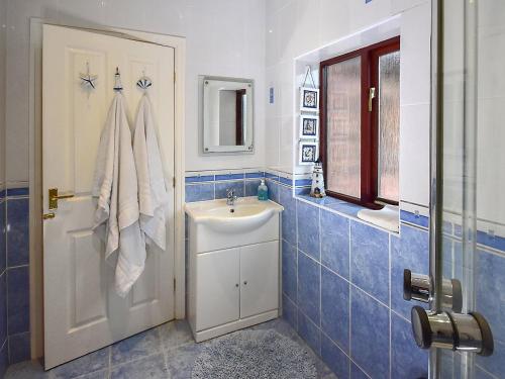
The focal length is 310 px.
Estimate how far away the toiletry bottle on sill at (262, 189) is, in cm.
238.7
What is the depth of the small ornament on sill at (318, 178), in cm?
204.7
